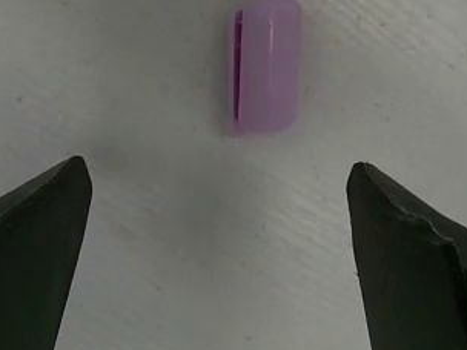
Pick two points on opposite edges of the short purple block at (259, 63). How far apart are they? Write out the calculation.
True size ≈ 2.1 cm
Opposite edges: (231, 62), (300, 65)
Size in the image = √((300 - 231)² + (65 - 62)²) = 69 px
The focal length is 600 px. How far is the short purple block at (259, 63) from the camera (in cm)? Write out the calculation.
Depth = focal length · true size / size in the image = 600 · 2.1 / 69 = 18.3 cm
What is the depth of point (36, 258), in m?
0.112
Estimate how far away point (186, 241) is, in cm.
20.9
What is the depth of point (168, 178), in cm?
20.3
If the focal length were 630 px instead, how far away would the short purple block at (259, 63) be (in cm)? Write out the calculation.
Depth = focal length · true size / size in the image = 630 · 2.1 / 69 = 19.2 cm
